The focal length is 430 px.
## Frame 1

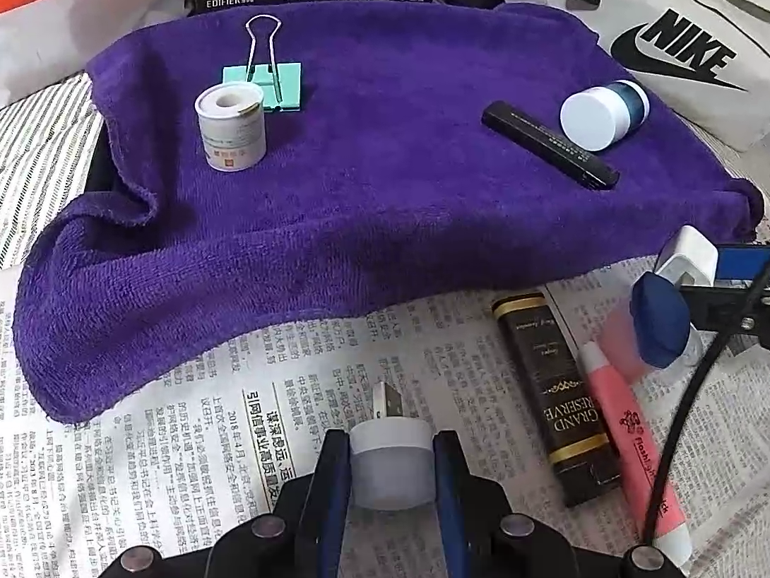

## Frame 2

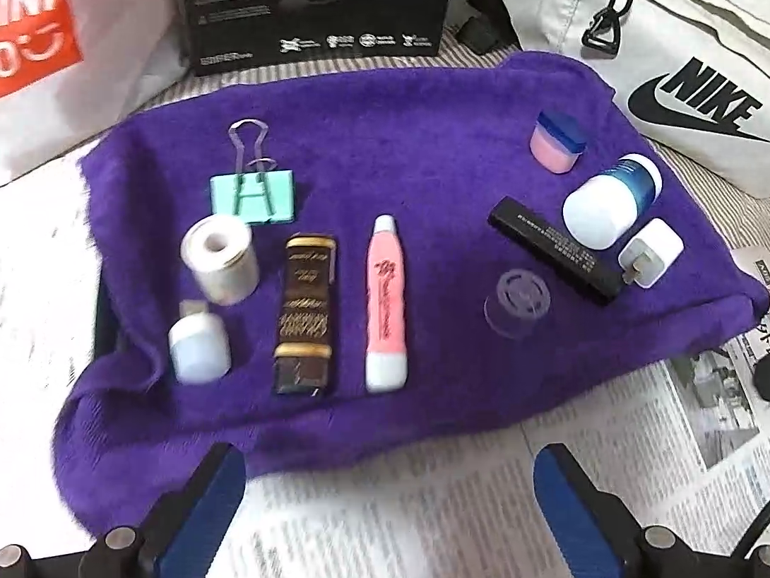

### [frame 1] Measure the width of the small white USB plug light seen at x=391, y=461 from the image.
2.1cm

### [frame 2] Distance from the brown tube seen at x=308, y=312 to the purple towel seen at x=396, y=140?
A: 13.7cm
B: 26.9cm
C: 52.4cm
A

